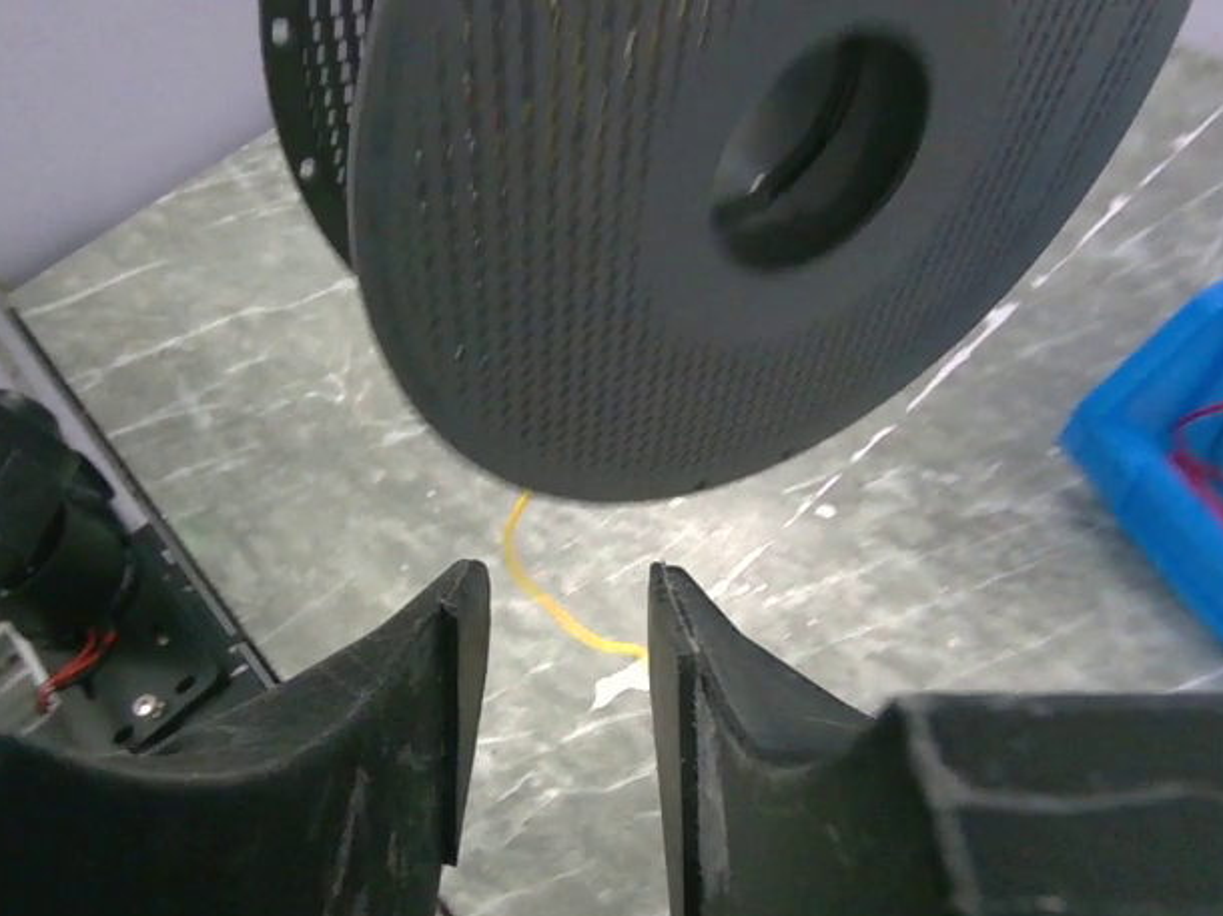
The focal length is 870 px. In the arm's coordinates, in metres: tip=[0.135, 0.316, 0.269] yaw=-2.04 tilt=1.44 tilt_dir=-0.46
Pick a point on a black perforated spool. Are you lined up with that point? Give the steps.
Black perforated spool: at (630, 355)
Where the gripper would land if lowered vertically: (667, 850)
Error right in the image ~ 0.011 m (as if seen from straight overhead; perspective puts the point's pixel left of the landing spot)
Error up in the image ~ 0.056 m
Image right, in the arm's axes = (cos(yaw), sin(yaw)) = (cos(-2.04), sin(-2.04)) = (-0.452, -0.892)
Image up, in the arm's axes = (-sin(yaw), cos(yaw)) = (0.892, -0.452)
Move = error right * image right + error up * image up = 0.011 * (-0.452, -0.892) + 0.056 * (0.892, -0.452) = (0.045, -0.035) m
Goal = tip + move = (0.135, 0.316) + (0.045, -0.035) = (0.180, 0.281) m
Distance to move = sqrt(0.045**2 + (-0.035)**2) = 0.057 m
Lined up (within 0.02 m)? 0.057 >= 0.02, so no
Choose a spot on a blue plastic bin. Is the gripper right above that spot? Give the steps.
Blue plastic bin: at (1207, 355)
Where the gripper would land if lowered vertically: (667, 850)
Error right in the image ~ 0.247 m
Error up in the image ~ 0.181 m
Image right, in the arm's axes = (cos(yaw), sin(yaw)) = (cos(-2.04), sin(-2.04)) = (-0.452, -0.892)
Image up, in the arm's axes = (-sin(yaw), cos(yaw)) = (0.892, -0.452)
Move = error right * image right + error up * image up = 0.247 * (-0.452, -0.892) + 0.181 * (0.892, -0.452) = (0.050, -0.302) m
Goal = tip + move = (0.135, 0.316) + (0.050, -0.302) = (0.185, 0.014) m
Distance to move = sqrt(0.050**2 + (-0.302)**2) = 0.306 m
Lined up (within 0.02 m)? 0.306 >= 0.02, so no
